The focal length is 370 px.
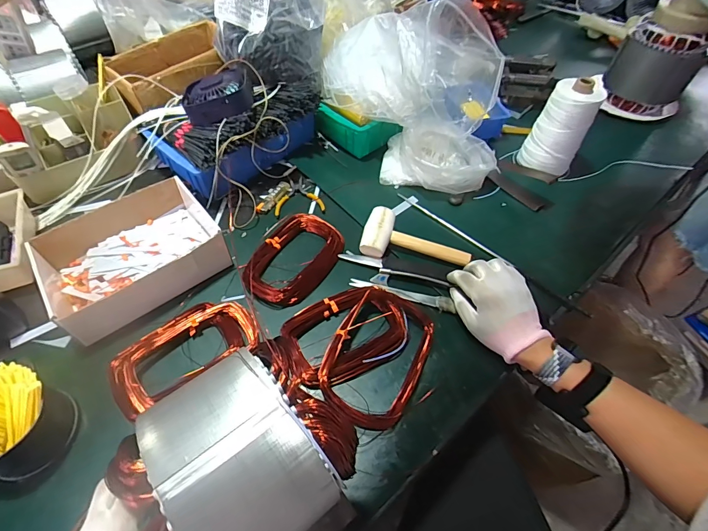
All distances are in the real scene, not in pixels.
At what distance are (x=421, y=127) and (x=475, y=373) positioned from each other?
0.446 metres

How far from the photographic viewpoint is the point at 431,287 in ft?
1.934

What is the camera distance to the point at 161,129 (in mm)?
663

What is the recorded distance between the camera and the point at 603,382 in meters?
0.461

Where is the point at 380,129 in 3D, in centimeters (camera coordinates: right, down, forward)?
(5.3, -28.5, 77.3)

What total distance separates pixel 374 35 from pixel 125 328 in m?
0.649

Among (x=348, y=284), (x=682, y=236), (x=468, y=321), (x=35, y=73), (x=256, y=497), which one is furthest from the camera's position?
(x=682, y=236)

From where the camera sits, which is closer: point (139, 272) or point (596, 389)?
point (596, 389)

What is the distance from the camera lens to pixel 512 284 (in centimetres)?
52.6

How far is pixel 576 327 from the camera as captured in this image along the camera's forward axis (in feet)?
3.527

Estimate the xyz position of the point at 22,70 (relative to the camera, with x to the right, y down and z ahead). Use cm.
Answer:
(-66.8, -39.2, 69.2)

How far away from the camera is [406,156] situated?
715 mm

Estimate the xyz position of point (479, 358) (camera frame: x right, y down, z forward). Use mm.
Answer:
(176, 131, 538)

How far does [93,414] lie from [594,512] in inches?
51.25

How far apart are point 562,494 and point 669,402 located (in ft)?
1.646

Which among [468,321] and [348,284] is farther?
[348,284]

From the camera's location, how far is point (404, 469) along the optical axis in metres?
0.446

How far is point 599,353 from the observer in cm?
107.0

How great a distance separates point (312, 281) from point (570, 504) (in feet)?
3.697

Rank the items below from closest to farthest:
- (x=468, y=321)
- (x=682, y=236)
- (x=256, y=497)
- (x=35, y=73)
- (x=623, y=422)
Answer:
(x=256, y=497), (x=623, y=422), (x=468, y=321), (x=35, y=73), (x=682, y=236)

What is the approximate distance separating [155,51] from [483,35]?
2.200 ft

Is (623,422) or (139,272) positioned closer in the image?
(623,422)

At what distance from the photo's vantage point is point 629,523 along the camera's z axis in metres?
1.113
